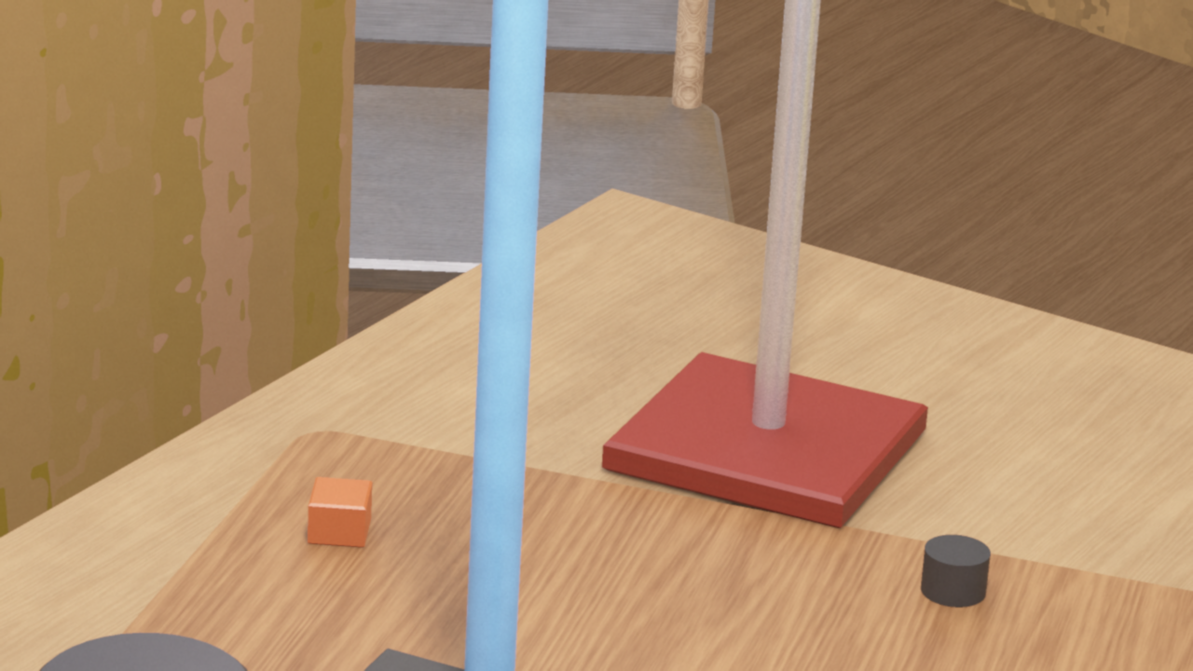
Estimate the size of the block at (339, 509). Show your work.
True span ~ 2.9 cm
Opposite edges: (337, 545), (342, 479)
Span in the image = sqrt((342 - 337)**2 + (545 - 479)**2) = 66 px
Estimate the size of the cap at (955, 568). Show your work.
True span ~ 3.1 cm
Opposite edges: (951, 606), (959, 535)
Span in the image = sqrt((959 - 951)**2 + (606 - 535)**2) = 71 px
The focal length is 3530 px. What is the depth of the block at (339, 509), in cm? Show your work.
Depth = focal length * true span / span in the image = 3530 * 2.9 / 66 = 155.1 cm
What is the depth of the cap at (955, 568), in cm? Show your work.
Depth = focal length * true span / span in the image = 3530 * 3.1 / 71 = 154.1 cm
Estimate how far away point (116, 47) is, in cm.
176.2
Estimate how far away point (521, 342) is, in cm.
127.3
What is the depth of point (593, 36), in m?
3.30
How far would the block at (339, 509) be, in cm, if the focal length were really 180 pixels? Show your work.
Depth = focal length * true span / span in the image = 180 * 2.9 / 66 = 7.9 cm
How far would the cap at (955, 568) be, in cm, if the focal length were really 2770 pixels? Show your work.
Depth = focal length * true span / span in the image = 2770 * 3.1 / 71 = 120.9 cm
